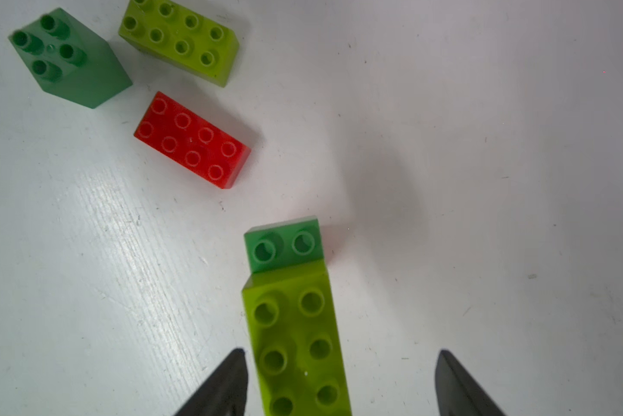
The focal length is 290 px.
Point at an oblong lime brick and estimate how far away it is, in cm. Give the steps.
Location: (298, 361)
Edge pixels: (257, 370), (341, 354)
Size in pixels = √((341 − 257)² + (370 − 354)²) = 86 px
Physical size ≈ 3.0 cm
Distance from the camera = focal length × physical size / size in pixels = 290 × 3.0 / 86 = 10.1 cm
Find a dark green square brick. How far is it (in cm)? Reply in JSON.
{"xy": [67, 58], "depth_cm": 16.1}
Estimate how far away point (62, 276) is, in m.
0.202
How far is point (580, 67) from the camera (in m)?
0.241
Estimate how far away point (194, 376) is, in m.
0.216
